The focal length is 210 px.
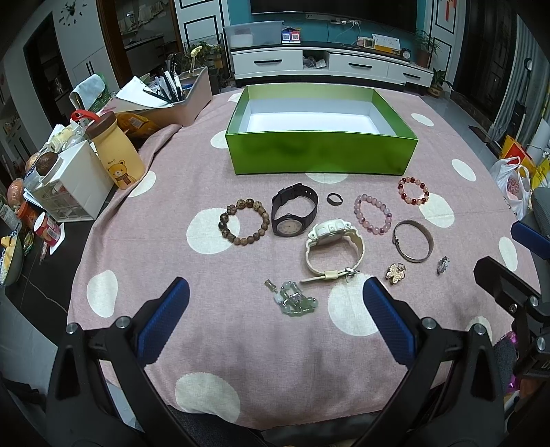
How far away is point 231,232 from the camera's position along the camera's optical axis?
0.26 metres

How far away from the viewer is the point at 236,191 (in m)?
0.30

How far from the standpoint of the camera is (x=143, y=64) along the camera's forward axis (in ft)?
6.71

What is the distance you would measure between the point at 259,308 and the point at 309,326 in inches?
2.12

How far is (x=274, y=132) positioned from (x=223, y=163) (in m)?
0.12

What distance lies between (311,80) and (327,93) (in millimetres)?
1616

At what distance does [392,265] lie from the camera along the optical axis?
8.09 inches

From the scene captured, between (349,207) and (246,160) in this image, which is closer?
(349,207)

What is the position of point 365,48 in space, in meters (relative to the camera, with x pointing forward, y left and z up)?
(1.406, -0.879, 1.641)

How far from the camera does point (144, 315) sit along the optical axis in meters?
0.07

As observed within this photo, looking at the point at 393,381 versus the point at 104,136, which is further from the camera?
the point at 104,136

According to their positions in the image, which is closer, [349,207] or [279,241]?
[279,241]

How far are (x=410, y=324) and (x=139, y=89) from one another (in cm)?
62.3

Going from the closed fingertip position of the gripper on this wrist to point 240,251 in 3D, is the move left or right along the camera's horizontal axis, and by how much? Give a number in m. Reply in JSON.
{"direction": "left", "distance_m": 0.040}

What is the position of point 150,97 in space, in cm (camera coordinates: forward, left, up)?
(33.2, 26.0, 25.1)

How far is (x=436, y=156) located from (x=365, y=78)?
5.845 ft

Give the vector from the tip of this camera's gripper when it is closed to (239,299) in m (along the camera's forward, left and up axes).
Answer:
(0.077, 0.037, -0.050)

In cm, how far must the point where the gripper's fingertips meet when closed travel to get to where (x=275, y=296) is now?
9.0

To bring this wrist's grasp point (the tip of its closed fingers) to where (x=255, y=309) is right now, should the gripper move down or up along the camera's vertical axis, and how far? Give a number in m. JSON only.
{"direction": "down", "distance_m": 0.059}

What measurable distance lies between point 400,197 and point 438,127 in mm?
367

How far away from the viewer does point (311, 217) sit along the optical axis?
0.25 meters

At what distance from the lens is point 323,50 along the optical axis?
1424 millimetres

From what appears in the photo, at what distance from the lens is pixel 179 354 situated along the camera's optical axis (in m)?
0.17

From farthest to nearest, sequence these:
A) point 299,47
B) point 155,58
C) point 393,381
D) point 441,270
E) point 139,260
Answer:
1. point 155,58
2. point 299,47
3. point 139,260
4. point 441,270
5. point 393,381

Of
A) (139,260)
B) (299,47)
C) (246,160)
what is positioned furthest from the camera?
(299,47)

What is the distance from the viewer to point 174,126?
408mm

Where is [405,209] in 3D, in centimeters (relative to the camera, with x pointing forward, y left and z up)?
(26.1, -18.7, 1.1)
